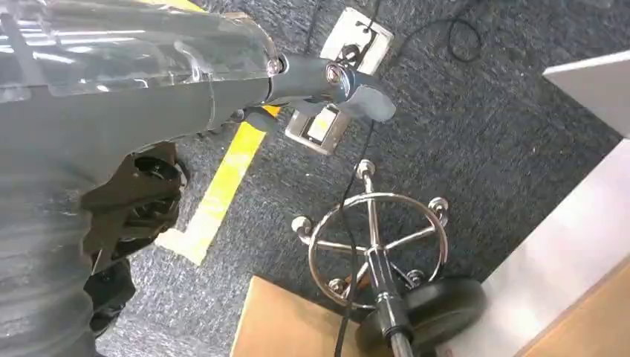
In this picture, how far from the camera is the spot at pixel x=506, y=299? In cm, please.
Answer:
78.0 cm
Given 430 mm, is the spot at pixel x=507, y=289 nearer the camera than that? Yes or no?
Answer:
no
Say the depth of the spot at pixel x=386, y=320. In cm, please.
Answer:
53.4 cm
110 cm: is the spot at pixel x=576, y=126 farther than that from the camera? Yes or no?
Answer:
no
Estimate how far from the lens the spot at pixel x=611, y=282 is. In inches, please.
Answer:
24.3 in
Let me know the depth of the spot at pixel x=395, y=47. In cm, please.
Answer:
66.2 cm
